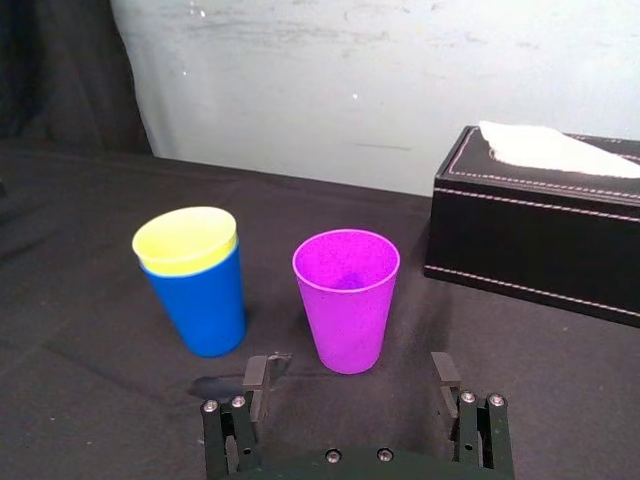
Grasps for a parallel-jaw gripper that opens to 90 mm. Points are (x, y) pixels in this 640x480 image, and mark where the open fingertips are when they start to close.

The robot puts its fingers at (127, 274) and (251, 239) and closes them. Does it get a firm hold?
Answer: Yes

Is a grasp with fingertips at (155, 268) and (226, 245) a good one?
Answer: No

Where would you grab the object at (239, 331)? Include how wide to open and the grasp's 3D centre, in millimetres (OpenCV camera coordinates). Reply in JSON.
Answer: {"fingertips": [[129, 288], [257, 252]], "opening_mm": 85, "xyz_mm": [-85, 16, 264]}

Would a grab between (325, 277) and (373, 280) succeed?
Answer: No

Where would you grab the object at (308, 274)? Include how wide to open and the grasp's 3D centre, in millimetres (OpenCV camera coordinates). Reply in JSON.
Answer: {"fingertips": [[280, 296], [414, 293]], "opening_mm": 85, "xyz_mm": [15, 31, 252]}

